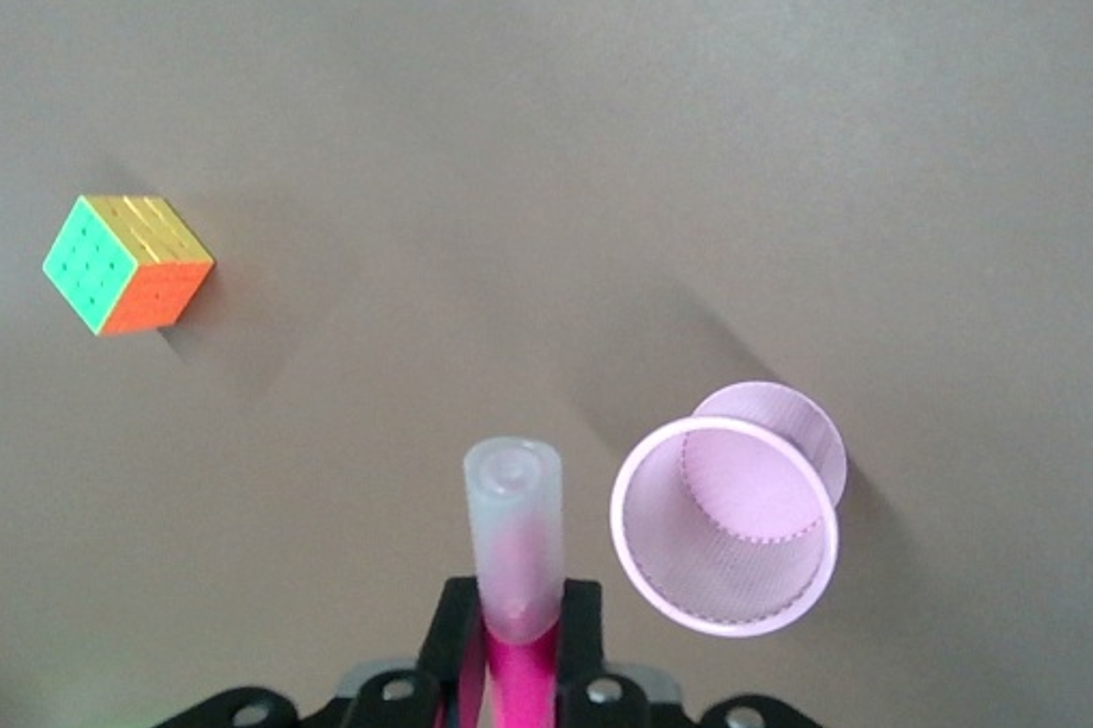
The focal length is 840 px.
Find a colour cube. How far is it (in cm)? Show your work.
Location: (127, 265)
Edges: (75, 200), (175, 321)
Span in the image = √((175 − 75)² + (321 − 200)²) = 157 px
Real span ≈ 9.3 cm
Depth = focal length × real span ÷ span in the image = 840 × 9.3 ÷ 157 = 49.8 cm
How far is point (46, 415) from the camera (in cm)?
61.4
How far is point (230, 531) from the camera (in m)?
0.56
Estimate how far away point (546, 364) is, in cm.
45.2
